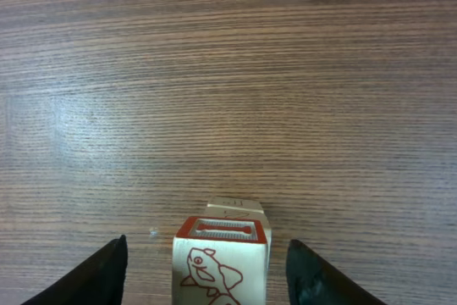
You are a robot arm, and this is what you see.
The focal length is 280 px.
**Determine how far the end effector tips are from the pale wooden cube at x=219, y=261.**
10 mm

